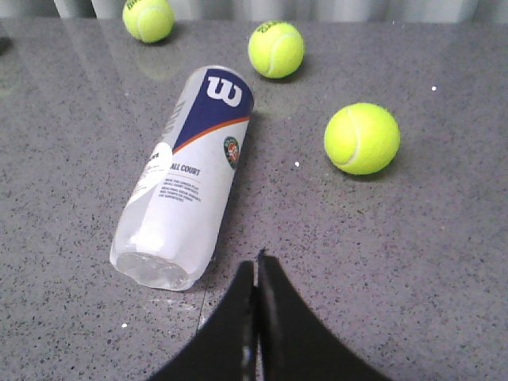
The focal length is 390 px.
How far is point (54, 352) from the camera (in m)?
0.281
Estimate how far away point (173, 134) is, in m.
0.328
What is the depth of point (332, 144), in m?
0.357
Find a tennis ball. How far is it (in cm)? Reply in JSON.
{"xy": [362, 134], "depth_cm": 33.6}
